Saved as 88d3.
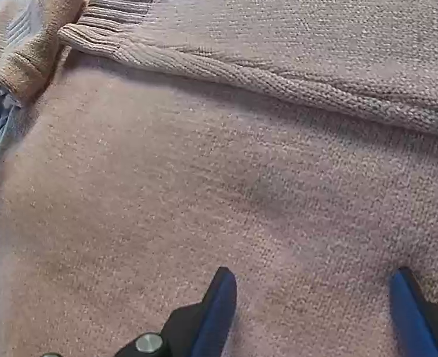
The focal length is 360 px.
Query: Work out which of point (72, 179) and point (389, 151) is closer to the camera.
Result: Point (389, 151).
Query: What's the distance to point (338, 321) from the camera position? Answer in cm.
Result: 10.9cm.
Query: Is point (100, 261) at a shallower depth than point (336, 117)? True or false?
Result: False.
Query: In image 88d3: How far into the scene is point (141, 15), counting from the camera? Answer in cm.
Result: 22.4cm.
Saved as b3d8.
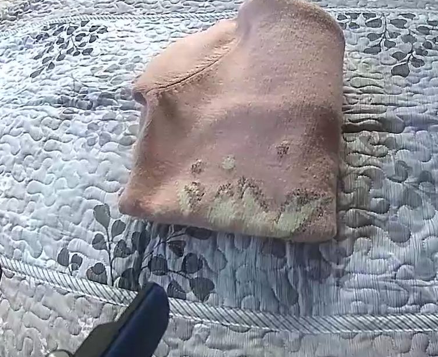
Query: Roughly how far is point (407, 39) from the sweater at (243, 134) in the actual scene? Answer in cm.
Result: 30.9cm.
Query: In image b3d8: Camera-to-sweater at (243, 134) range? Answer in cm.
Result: 34.5cm.
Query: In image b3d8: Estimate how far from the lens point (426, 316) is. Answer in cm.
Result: 26.1cm.
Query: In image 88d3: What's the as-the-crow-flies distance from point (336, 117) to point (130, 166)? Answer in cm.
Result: 10.6cm.
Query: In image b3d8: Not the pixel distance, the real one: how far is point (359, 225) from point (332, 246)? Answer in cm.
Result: 3.4cm.
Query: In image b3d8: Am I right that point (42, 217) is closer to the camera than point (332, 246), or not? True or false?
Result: False.
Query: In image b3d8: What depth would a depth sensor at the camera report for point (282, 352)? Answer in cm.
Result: 29.1cm.
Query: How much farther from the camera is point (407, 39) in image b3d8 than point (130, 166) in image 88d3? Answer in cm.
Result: 25.7cm.
